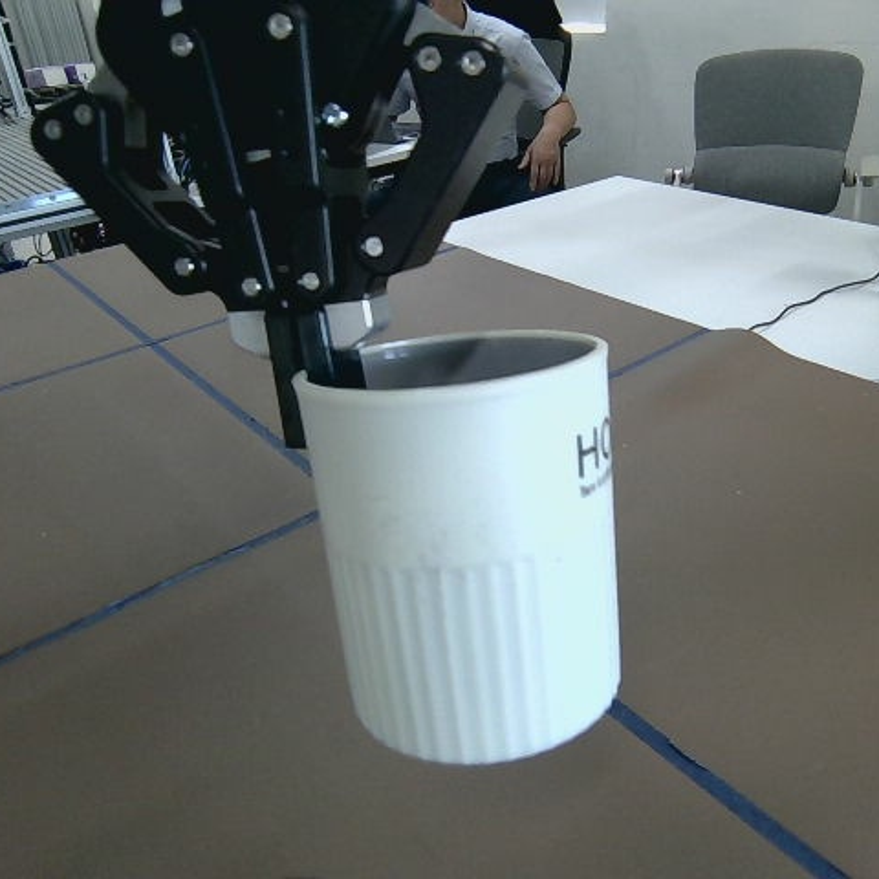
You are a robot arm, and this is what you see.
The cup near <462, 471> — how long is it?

Around 0.129 m long.

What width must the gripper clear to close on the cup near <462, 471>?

Something like 0.081 m.

